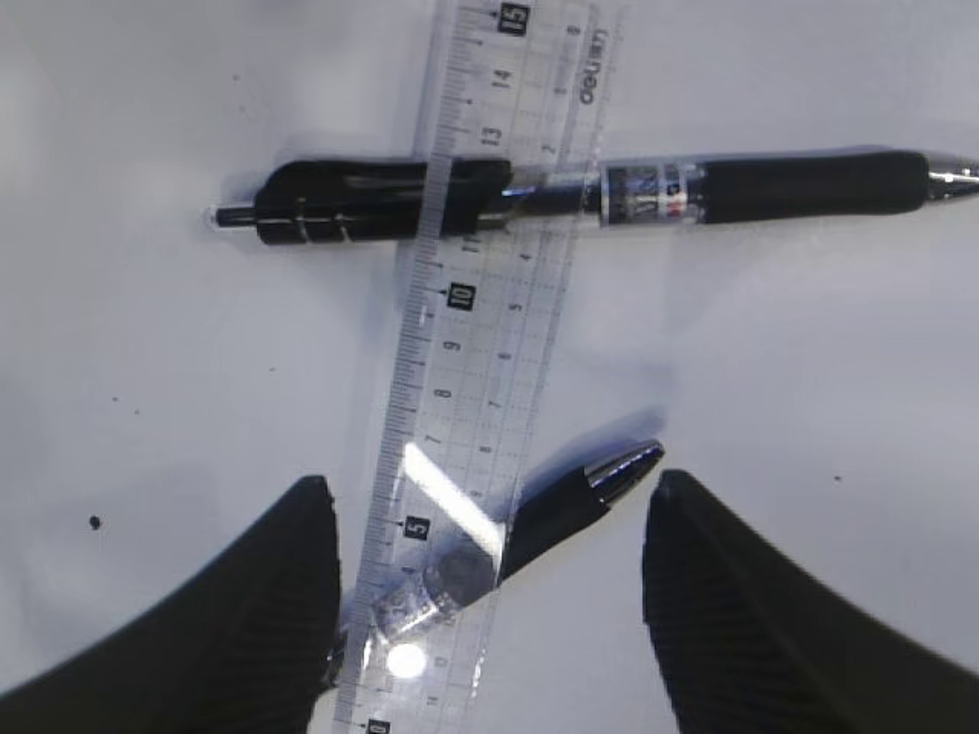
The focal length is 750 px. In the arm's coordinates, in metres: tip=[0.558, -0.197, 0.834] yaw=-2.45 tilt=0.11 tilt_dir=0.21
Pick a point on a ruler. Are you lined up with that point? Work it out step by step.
Ruler: at (517, 87)
Where the gripper would land: (497, 411)
Offset right in the image ≈ 0.003 m
Offset up in the image ≈ 0.060 m
Image right, in the arm's axes = (cos(yaw), sin(yaw)) = (cos(-2.45), sin(-2.45)) = (-0.770, -0.638)
Image up, in the arm's axes = (-sin(yaw), cos(yaw)) = (0.638, -0.770)
Move = offset right · image right + offset up · image up = 0.003 · (-0.770, -0.638) + 0.060 · (0.638, -0.770) = (0.036, -0.048) m
New position = tip + move = (0.558, -0.197) + (0.036, -0.048) = (0.594, -0.245) m
Length of the move = √(0.036² + (-0.048)²) = 0.060 m
Lined up (within 0.02 m)? 0.060 ≥ 0.02, so no
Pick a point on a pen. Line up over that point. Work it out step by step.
Pen: at (314, 199)
Where the gripper would land: (497, 411)
Offset right in the image ≈ -0.036 m
Offset up in the image ≈ 0.040 m
Image right, in the arm's axes = (cos(yaw), sin(yaw)) = (cos(-2.45), sin(-2.45)) = (-0.770, -0.638)
Image up, in the arm's axes = (-sin(yaw), cos(yaw)) = (0.638, -0.770)
Move = offset right · image right + offset up · image up = -0.036 · (-0.770, -0.638) + 0.040 · (0.638, -0.770) = (0.053, -0.008) m
New position = tip + move = (0.558, -0.197) + (0.053, -0.008) = (0.611, -0.205) m
Length of the move = √(0.053² + (-0.008)²) = 0.054 m
Lined up to begin with (within 0.02 m)? 0.054 ≥ 0.02, so no
